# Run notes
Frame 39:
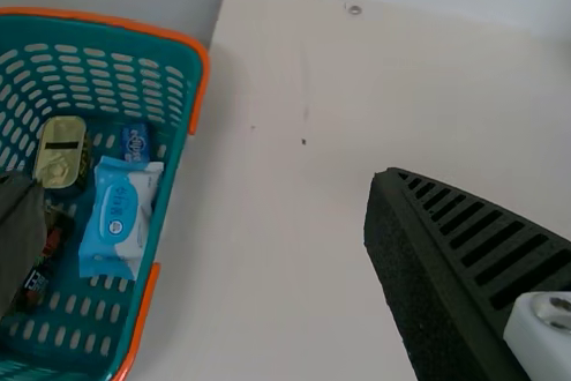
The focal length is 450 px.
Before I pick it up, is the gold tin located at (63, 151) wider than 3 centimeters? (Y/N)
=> Y
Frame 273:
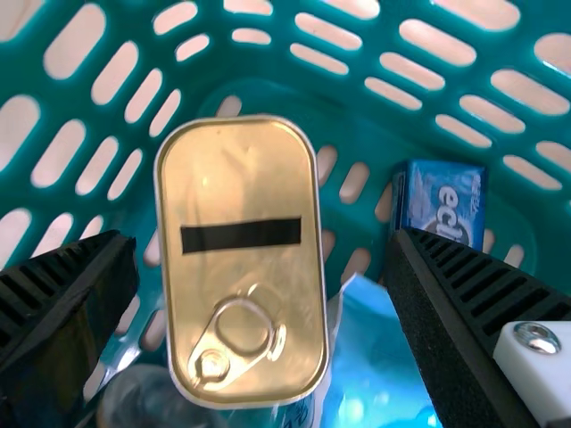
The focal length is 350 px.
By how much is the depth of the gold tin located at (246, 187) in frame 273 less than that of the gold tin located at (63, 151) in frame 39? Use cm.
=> 45.1 centimeters
